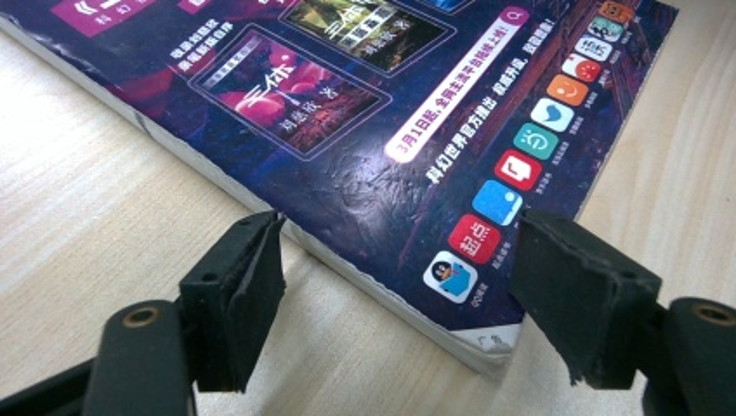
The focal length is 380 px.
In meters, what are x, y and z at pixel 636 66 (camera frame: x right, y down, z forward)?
(0.104, -0.055, 0.145)

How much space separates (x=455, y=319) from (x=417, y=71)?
92 mm

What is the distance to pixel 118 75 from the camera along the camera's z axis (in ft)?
0.448

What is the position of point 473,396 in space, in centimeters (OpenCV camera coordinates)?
(2.8, 5.1, 10.1)

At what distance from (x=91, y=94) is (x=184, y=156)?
0.055 metres

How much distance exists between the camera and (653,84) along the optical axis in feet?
0.512

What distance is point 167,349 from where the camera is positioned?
0.053 metres

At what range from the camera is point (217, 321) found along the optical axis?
6.3cm

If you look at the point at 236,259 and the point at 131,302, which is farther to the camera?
the point at 131,302

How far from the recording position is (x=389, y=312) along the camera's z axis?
0.363ft

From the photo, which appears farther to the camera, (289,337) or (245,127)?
(245,127)

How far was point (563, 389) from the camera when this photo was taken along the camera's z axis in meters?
0.102

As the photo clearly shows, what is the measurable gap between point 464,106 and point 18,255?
15.2cm

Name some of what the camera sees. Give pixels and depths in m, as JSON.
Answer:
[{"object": "magazine", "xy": [365, 113], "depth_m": 0.132}]

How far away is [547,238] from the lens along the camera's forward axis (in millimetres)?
76

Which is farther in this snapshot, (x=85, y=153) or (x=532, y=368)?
(x=85, y=153)

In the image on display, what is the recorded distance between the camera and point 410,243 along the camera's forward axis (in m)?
0.108

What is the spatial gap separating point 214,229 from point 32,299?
0.177 ft
